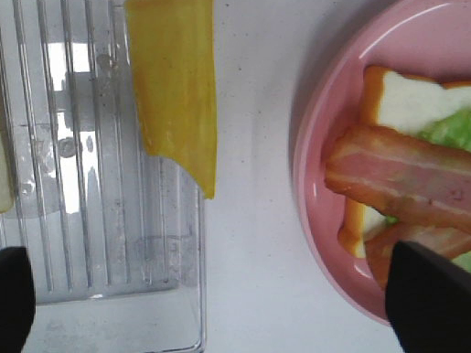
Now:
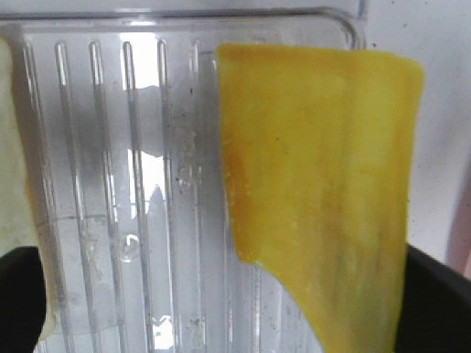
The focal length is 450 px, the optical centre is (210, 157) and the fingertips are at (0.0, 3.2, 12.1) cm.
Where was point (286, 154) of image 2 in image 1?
[171, 67]
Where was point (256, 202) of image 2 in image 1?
[155, 107]
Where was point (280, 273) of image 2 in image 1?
[173, 155]
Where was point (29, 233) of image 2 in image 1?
out of view
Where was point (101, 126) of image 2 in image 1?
[45, 57]
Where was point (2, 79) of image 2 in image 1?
out of view
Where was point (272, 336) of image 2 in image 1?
[174, 214]
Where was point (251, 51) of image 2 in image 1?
[146, 2]
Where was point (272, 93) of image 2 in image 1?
[160, 28]
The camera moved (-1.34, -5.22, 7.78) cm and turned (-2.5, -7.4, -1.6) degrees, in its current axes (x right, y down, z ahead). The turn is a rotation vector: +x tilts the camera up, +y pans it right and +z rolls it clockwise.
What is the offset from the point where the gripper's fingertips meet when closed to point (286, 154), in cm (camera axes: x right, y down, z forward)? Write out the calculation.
In image 1: (171, 67)
Lens distortion: small
Without the rotation = (171, 67) rotated by (2.5, 7.4, 1.6) degrees = (232, 46)
Parallax in y = 46 - 154 = -108 px
Pixels from centre = 46 - 157 = -111 px
Depth = (focal length * move down - pixels from centre * move ahead) / parallax = (450 * (-5.22) - (-111) * 7.78) / (-108) = (-2349 - (-863.58)) / (-108) = -1485.42 / (-108) = 13.8 cm
Right of the camera = (x - centre x) * depth / focal length = (286 - 210) * 13.8 / 450 = 2.3 cm
Down from the camera = (y - centre y) * depth / focal length = (154 - 157) * 13.8 / 450 = -0.1 cm
Offset = (right, down, depth) - fingertips = (2.3, -0.1, 13.8) - (0.0, 3.2, 12.1) = (2.3, -3.3, 1.7) cm
Would closing now pinch that exact spot? no
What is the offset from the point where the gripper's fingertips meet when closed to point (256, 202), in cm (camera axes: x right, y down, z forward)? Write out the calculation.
In image 1: (155, 107)
Lens distortion: small
Without the rotation = (155, 107) rotated by (2.5, 7.4, 1.6) degrees = (215, 87)
Parallax in y = 87 - 202 = -115 px
Pixels from centre = 87 - 157 = -70 px
Depth = (focal length * move down - pixels from centre * move ahead) / parallax = (450 * (-5.22) - (-70) * 7.78) / (-115) = (-2349 - (-544.6)) / (-115) = -1804.4 / (-115) = 15.7 cm
Right of the camera = (x - centre x) * depth / focal length = (256 - 210) * 15.7 / 450 = 1.6 cm
Down from the camera = (y - centre y) * depth / focal length = (202 - 157) * 15.7 / 450 = 1.6 cm
Offset = (right, down, depth) - fingertips = (1.6, 1.6, 15.7) - (0.0, 3.2, 12.1) = (1.6, -1.6, 3.6) cm
Would closing now pinch that exact spot? no
